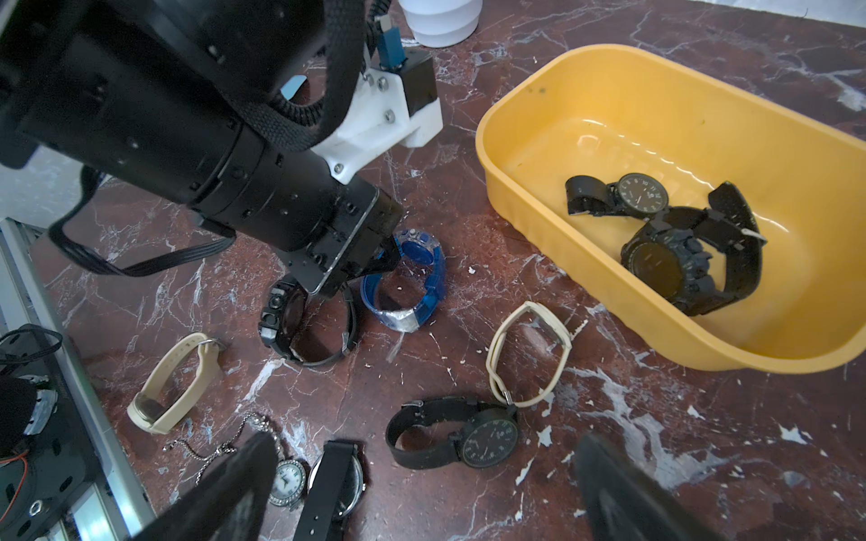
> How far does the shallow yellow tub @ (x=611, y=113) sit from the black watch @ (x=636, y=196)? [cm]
Approximately 8.7 centimeters.
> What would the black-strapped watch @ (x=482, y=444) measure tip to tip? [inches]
Approximately 3.4 inches.
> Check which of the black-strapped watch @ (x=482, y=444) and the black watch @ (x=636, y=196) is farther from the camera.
The black watch.
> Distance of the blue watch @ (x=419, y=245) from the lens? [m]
Approximately 0.249 meters.
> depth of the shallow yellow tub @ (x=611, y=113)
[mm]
Approximately 285 millimeters.
